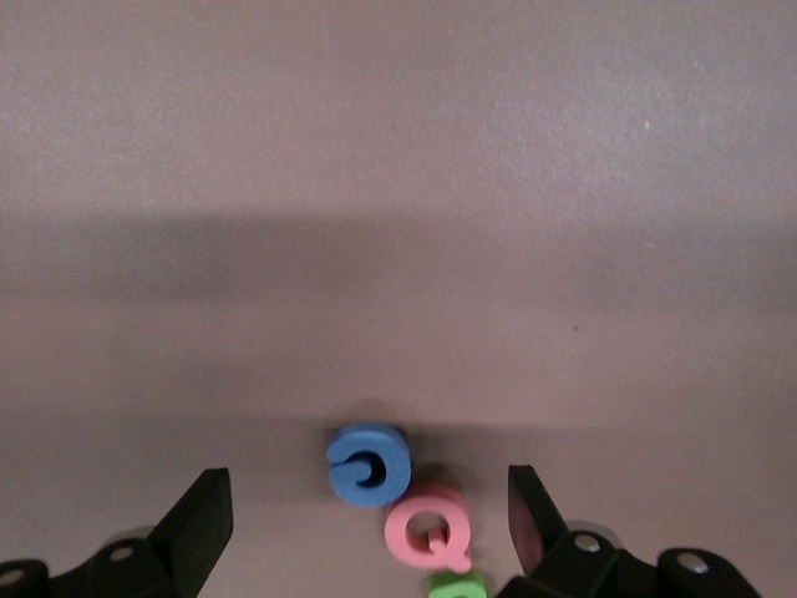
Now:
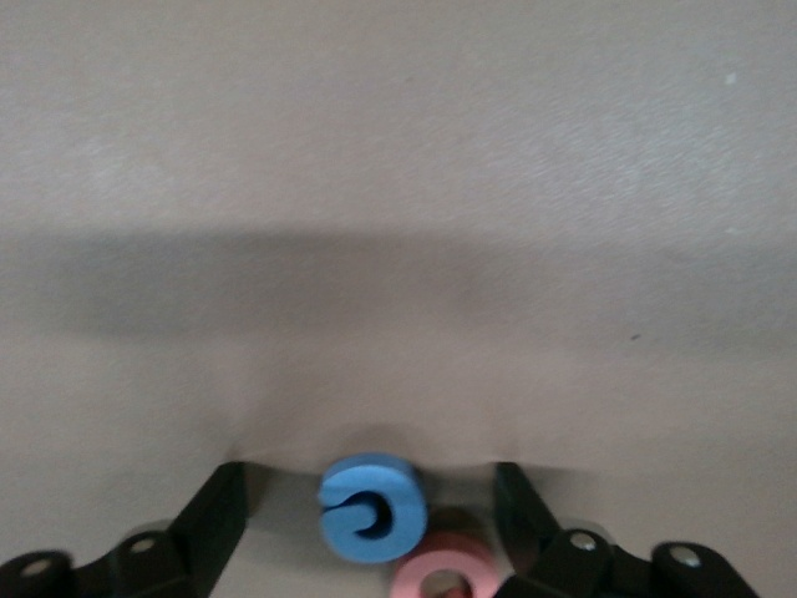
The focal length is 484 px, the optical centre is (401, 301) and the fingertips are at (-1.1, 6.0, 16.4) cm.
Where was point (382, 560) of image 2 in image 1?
[378, 504]
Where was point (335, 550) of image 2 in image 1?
[340, 496]
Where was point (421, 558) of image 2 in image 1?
[408, 501]
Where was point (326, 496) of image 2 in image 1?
[332, 455]
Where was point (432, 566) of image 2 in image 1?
[417, 507]
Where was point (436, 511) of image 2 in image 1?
[420, 464]
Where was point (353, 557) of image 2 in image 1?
[354, 502]
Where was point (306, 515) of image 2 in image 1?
[310, 457]
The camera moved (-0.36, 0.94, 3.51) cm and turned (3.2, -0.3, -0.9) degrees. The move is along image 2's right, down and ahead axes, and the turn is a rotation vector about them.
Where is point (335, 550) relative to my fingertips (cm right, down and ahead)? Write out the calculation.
Same point in image 1: (340, 496)
Lens distortion: small
Without the rotation = (340, 496) rotated by (-3.2, 0.3, 0.9) degrees = (338, 527)
Parallax in y = 527 - 550 = -23 px
Pixels from centre = 527 - 301 = 226 px
Depth = (focal length · move down - pixels from centre · move ahead) / parallax = (484 · 0.94 - 226 · 3.51) / (-23) = (454.96 - 793.26) / (-23) = -338.3 / (-23) = 14.7 cm
Right of the camera = (x - centre x) · depth / focal length = (335 - 401) · 14.7 / 484 = -2.0 cm
Down from the camera = (y - centre y) · depth / focal length = (550 - 301) · 14.7 / 484 = 7.6 cm
Offset = (right, down, depth) - fingertips = (-2.0, 7.6, 14.7) - (-1.1, 6.0, 16.4) = (-0.9, 1.6, -1.7) cm
Between the fingers? maybe
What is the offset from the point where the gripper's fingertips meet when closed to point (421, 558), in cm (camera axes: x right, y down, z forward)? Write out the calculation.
Same point in image 1: (408, 501)
Lens distortion: small, but the point shifts too little to triangulate reliably
Depth ≈ 14.4 cm
Right of the camera = (x - centre x) · depth / focal length = (421 - 401) · 14.4 / 484 = 0.6 cm
Down from the camera = (y - centre y) · depth / focal length = (558 - 301) · 14.4 / 484 = 7.6 cm
Offset = (right, down, depth) - fingertips = (0.6, 7.6, 14.4) - (-1.1, 6.0, 16.4) = (1.7, 1.6, -2.0) cm
Between the fingers? maybe
